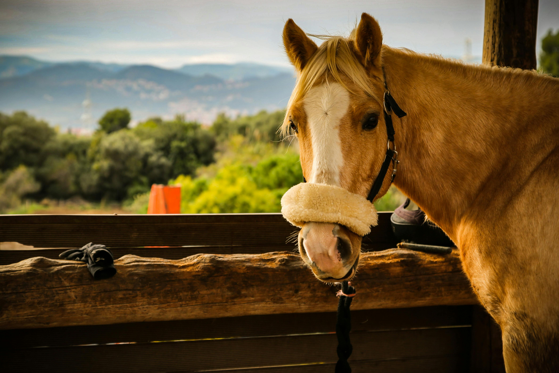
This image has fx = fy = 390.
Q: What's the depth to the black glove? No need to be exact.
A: 40 inches
